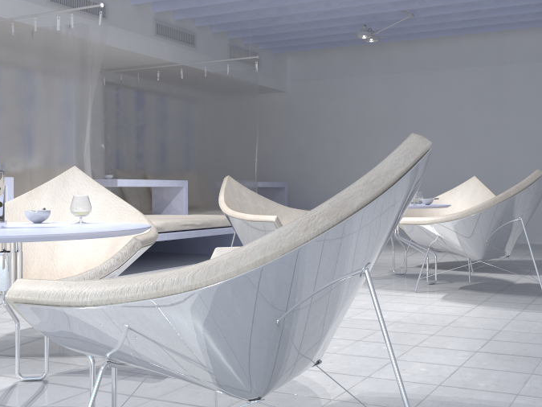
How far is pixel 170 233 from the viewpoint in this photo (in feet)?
19.2

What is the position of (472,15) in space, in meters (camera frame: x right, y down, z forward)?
(2.14, -1.99, 7.40)

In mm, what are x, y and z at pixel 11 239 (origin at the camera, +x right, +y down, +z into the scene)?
(-620, 85, 1746)

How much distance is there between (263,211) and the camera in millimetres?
5608

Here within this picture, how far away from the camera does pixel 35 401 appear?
2.23 meters

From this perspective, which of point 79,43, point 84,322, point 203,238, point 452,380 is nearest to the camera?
point 84,322

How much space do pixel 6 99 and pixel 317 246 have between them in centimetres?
481

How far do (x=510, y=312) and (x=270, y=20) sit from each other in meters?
5.03

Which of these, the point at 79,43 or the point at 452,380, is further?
the point at 79,43

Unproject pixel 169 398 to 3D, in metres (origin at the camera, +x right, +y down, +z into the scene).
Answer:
(-0.31, 0.60, 2.24)

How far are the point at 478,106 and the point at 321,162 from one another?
2214 mm

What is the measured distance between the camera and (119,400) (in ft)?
7.32

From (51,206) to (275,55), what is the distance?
6582mm

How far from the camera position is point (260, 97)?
9998mm

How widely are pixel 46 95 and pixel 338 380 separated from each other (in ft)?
12.5

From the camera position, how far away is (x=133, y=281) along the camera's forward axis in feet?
4.20

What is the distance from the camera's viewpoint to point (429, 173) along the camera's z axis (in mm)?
8825

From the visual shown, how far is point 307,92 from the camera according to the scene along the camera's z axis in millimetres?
9644

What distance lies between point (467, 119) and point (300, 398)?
6973mm

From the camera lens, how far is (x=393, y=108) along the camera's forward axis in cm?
905

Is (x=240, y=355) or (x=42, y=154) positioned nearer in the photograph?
(x=240, y=355)

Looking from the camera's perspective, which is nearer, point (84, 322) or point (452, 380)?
point (84, 322)

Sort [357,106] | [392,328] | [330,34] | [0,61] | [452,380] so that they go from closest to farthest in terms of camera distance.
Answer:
1. [452,380]
2. [392,328]
3. [0,61]
4. [330,34]
5. [357,106]
